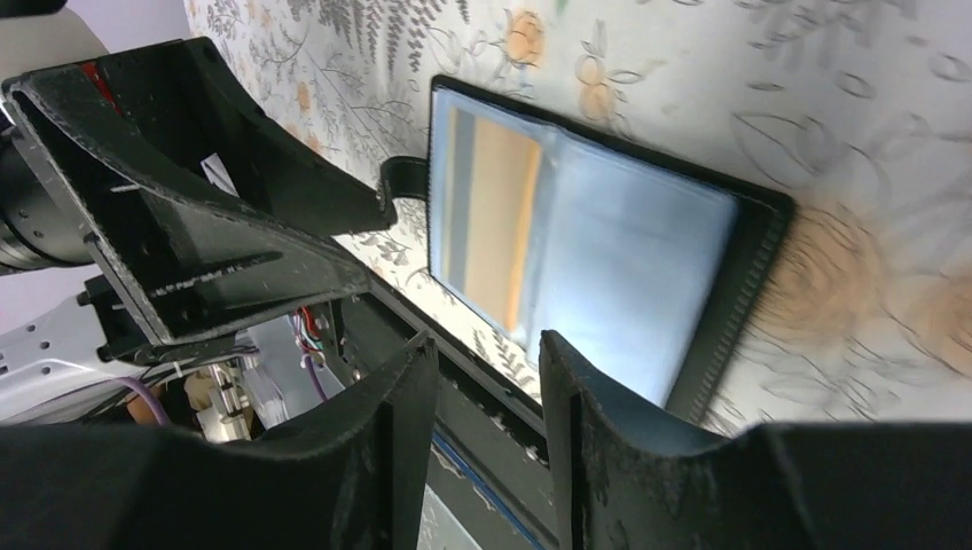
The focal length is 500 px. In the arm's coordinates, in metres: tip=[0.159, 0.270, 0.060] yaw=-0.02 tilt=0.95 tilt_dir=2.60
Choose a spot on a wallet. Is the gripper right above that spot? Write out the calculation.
Wallet: at (602, 243)
Spot straight below the gripper: (590, 294)
Gap right in the picture ≈ 0.004 m
Gap up in the picture ≈ 0.021 m
Picture right, in the arm's axes = (cos(yaw), sin(yaw)) = (cos(-0.02), sin(-0.02)) = (1.000, -0.020)
Picture up, in the arm's axes = (-sin(yaw), cos(yaw)) = (0.020, 1.000)
Move = gap right × picture right + gap up × picture up = 0.004 × (1.000, -0.020) + 0.021 × (0.020, 1.000) = (0.004, 0.021) m
Target = tip + move = (0.159, 0.270) + (0.004, 0.021) = (0.163, 0.291) m
Length of the move = √(0.004² + 0.021²) = 0.021 m
Lined up (within 0.02 m)? 0.021 ≥ 0.02, so no
